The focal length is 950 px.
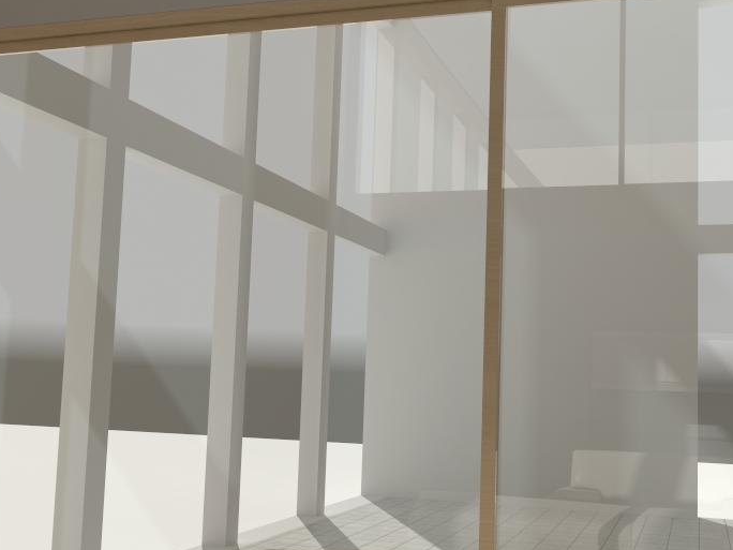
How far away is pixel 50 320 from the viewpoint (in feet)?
12.4

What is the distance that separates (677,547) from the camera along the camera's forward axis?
9.52 feet

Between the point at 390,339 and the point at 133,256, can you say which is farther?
the point at 133,256

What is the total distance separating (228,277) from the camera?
140 inches

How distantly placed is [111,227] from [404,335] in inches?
50.1

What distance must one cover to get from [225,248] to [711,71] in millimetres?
1807

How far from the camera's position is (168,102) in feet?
12.2

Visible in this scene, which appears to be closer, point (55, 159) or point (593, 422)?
point (593, 422)

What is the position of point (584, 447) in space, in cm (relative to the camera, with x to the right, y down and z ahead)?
(70, 55, 303)

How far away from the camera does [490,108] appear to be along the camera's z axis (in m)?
3.26

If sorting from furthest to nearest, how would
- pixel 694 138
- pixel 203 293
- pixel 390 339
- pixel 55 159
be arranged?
pixel 55 159, pixel 203 293, pixel 390 339, pixel 694 138

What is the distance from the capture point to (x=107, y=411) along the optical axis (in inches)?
144

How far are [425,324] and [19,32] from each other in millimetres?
2120

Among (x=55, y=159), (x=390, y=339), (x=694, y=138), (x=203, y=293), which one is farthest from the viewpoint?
(x=55, y=159)

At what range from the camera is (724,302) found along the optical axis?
294cm

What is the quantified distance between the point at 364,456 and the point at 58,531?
1.28 meters

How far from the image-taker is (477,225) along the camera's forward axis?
3256 mm

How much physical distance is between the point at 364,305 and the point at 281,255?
1.23ft

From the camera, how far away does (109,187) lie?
12.4ft

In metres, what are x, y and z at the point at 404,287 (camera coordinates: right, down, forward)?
(0.13, 0.05, 3.32)

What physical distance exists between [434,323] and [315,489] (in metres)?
0.72

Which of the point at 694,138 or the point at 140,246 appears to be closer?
the point at 694,138

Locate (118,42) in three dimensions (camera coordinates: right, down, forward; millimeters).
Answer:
(-987, -926, 3830)
